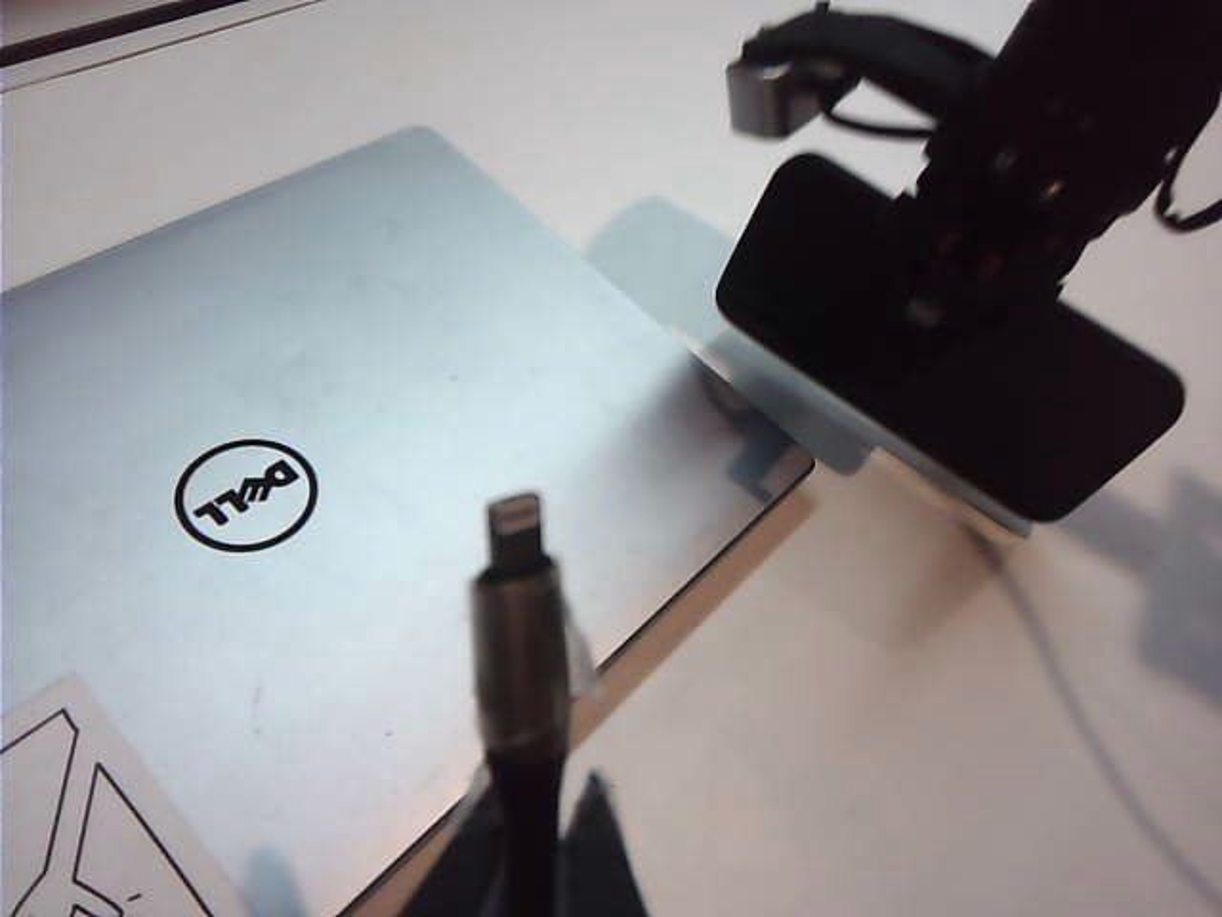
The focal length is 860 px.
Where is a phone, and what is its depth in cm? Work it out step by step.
Position in the image: (946, 365)
Endpoints: (747, 229), (1129, 463)
Apparent size = sqrt((1129 - 747)^2 + (463 - 229)^2) = 448 px
True size ≈ 15.8 cm
Depth = focal length * true size / apparent size = 860 * 15.8 / 448 = 30.3 cm
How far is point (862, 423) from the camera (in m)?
0.361
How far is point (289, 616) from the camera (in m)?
0.250
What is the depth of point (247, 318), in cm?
30.4
